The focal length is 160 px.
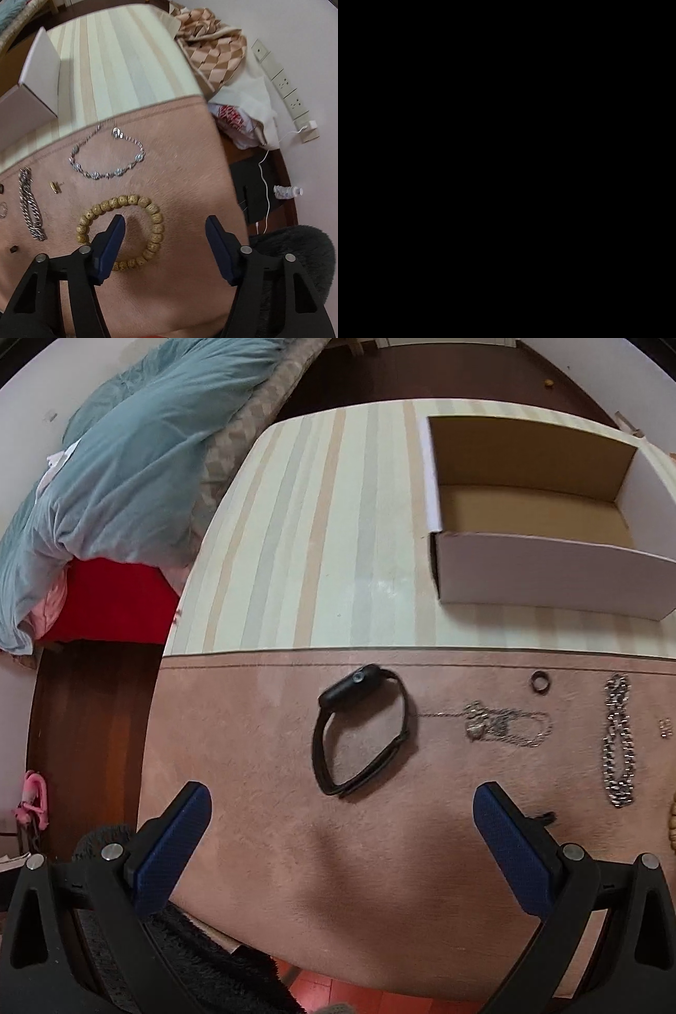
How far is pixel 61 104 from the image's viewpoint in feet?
0.48

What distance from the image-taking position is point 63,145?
0.14m

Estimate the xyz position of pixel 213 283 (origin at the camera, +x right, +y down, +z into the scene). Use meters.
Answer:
(0.046, 0.116, 0.129)

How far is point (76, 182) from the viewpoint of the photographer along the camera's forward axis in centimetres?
13.4

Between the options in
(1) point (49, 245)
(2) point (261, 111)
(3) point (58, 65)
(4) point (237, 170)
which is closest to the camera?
(1) point (49, 245)

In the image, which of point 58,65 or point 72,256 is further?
point 58,65

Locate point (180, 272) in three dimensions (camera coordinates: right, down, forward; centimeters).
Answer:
(1.1, 9.7, 12.9)

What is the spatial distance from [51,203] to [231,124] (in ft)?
1.71

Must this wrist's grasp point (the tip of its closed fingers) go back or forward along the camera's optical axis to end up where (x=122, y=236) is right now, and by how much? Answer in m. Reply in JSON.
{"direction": "back", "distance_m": 0.025}

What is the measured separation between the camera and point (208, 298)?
12.5 cm

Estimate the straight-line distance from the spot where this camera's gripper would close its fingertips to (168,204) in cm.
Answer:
1.6

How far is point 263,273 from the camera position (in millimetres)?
58

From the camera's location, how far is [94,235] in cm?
12.7

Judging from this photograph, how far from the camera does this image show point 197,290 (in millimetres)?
126

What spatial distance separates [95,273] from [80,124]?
5.54 inches

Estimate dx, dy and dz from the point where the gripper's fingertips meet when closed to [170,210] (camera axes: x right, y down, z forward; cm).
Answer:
(0.4, -0.6, 1.1)

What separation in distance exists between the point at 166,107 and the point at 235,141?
51.9 cm

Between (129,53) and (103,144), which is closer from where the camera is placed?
(103,144)

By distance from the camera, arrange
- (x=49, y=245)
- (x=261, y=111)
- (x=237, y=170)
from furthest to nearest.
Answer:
(x=237, y=170)
(x=261, y=111)
(x=49, y=245)

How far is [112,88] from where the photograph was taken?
0.15m

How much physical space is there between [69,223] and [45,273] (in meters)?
0.09

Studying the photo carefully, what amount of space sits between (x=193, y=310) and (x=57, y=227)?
0.548ft

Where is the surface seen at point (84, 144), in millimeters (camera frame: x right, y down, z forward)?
(-83, -25, 141)

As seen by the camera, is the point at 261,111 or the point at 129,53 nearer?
the point at 129,53

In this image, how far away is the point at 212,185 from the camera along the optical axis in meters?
0.15

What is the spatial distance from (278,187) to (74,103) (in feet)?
2.43

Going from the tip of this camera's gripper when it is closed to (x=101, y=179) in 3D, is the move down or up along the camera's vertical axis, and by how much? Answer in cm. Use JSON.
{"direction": "up", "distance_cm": 3.4}
